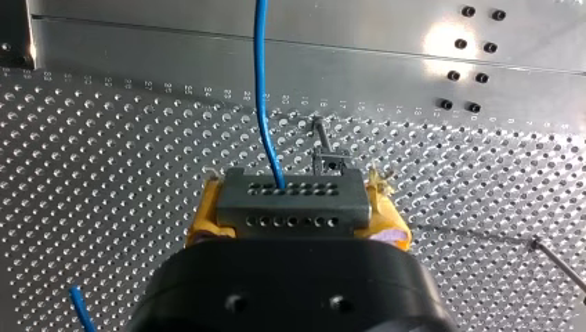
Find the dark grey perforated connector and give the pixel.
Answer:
(290,210)

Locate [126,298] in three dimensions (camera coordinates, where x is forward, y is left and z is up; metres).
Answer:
(0.516, 0.205, -0.158)

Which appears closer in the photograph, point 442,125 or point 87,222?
point 442,125

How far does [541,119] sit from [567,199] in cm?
10.9

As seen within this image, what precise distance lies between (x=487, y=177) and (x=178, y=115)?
346 mm

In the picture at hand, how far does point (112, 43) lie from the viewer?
40.6 cm

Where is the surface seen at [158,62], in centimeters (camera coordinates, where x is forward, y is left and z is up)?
(41.4, 13.3, 10.7)

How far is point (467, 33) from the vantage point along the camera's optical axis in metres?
0.410

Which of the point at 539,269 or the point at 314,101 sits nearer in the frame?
the point at 314,101

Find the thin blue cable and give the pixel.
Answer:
[260,68]

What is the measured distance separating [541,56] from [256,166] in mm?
313

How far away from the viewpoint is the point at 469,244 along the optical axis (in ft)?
1.638

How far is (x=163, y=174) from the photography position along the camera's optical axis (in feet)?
1.502

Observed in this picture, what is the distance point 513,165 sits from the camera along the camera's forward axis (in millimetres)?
463

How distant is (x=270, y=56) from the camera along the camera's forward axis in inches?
16.28

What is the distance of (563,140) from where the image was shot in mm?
453

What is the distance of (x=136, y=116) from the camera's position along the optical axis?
433 mm

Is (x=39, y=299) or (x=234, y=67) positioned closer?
(x=234, y=67)

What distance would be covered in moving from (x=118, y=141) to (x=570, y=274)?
525 millimetres
